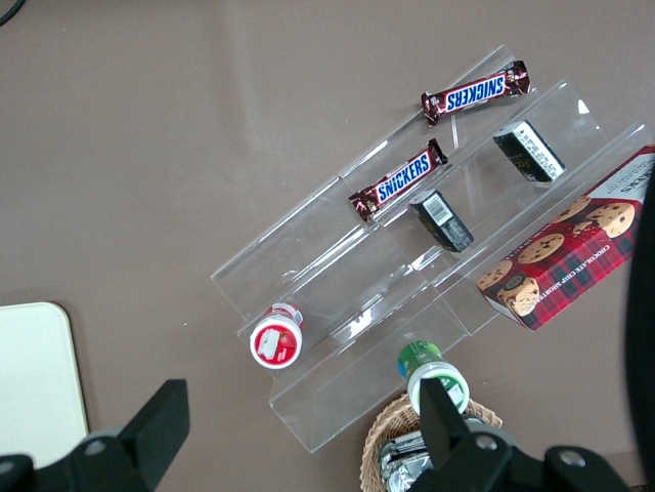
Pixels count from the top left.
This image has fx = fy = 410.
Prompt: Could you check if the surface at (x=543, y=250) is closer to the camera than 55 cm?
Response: yep

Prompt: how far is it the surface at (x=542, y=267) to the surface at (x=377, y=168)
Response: approximately 27.6 cm

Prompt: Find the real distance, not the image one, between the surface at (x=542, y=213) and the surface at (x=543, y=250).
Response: approximately 18.0 cm

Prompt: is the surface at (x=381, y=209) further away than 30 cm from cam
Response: yep

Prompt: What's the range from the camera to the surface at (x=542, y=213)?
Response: approximately 54.9 cm

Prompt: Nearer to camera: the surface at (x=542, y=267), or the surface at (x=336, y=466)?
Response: the surface at (x=542, y=267)

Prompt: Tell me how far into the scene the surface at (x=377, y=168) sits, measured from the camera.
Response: approximately 57.9 cm

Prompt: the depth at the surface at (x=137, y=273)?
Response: approximately 59.0 cm

